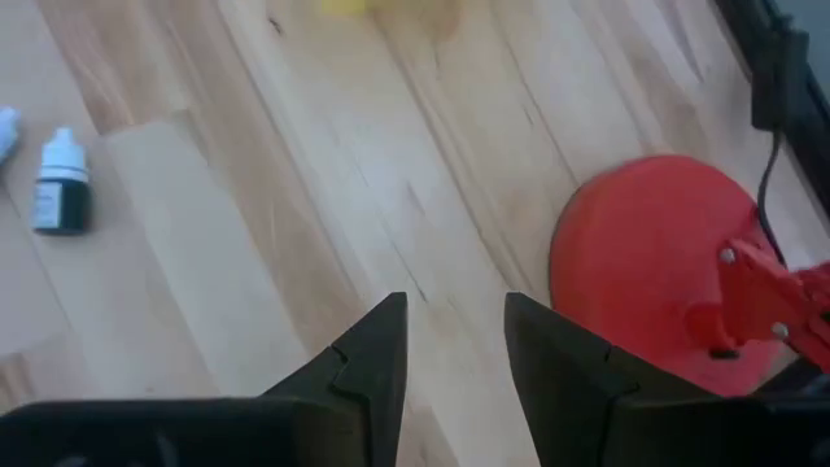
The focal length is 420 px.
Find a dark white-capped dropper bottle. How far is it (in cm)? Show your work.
Pixel: (61, 187)
Opposite edges: (59, 235), (67, 129)
Size in the image = √((67 - 59)² + (235 - 129)²) = 106 px
Physical size ≈ 4.9 cm
Depth = focal length · physical size / size in the image = 420 · 4.9 / 106 = 19.4 cm
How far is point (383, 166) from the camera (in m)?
0.232
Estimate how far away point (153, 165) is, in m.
0.207
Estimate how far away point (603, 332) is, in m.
0.222
